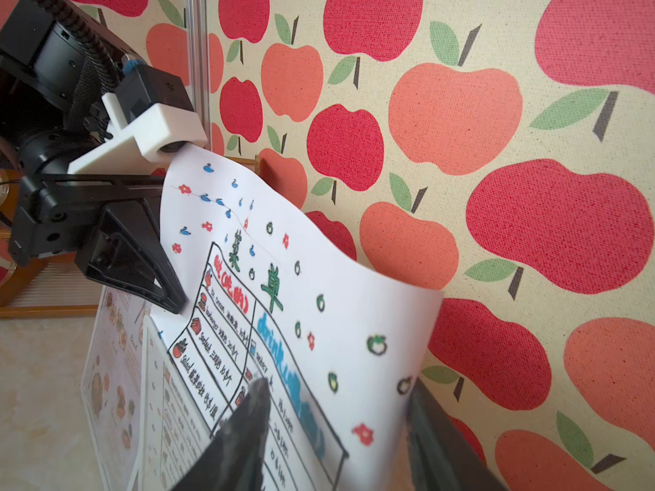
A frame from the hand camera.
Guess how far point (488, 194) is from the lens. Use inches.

15.0 in

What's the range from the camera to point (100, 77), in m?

0.199 m

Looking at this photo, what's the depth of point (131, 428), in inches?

13.3 in

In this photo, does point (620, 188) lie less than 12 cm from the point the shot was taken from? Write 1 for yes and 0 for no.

0

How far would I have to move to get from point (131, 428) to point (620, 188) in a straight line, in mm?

615 mm

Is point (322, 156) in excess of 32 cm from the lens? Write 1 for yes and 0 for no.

1

